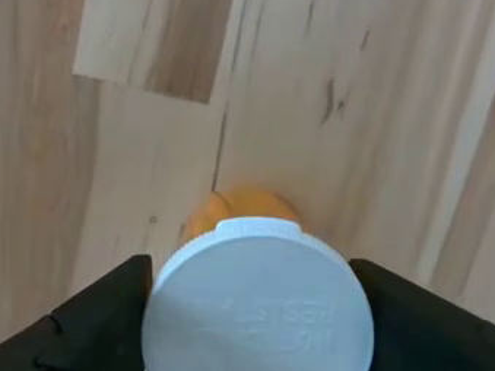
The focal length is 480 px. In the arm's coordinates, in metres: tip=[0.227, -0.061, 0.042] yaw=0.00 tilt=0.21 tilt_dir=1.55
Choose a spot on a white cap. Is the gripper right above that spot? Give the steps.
White cap: pixel (257, 326)
Spot straight below the gripper: (257, 283)
Error right in the picture ≈ -0.002 m
Error up in the picture ≈ -0.001 m
Picture right, in the arm's axes = (cos(yaw), sin(yaw)) = (cos(0.00), sin(0.00)) = (1.000, 0.000)
Picture up, in the arm's axes = (-sin(yaw), cos(yaw)) = (0.000, 1.000)
Move = error right · picture right + error up · picture up = -0.002 · (1.000, 0.000) + (-0.001) · (0.000, 1.000) = (-0.002, -0.001) m
Target = tip + move = (0.227, -0.061) + (-0.002, -0.001) = (0.225, -0.062) m
Length of the move = √((-0.002)² + (-0.001)²) = 0.002 m
Lined up (within 0.02 m)? 0.002 < 0.02, so yes
